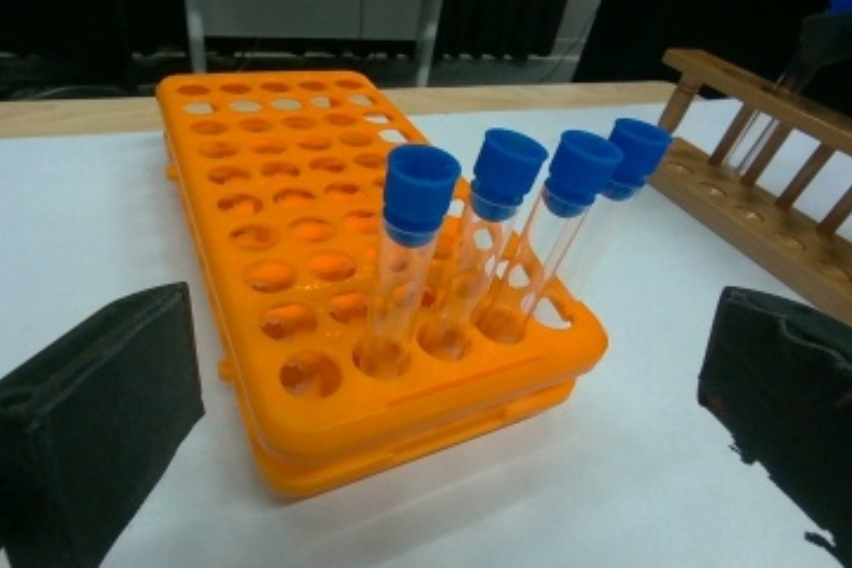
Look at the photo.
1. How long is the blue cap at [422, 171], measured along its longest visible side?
about 22 mm
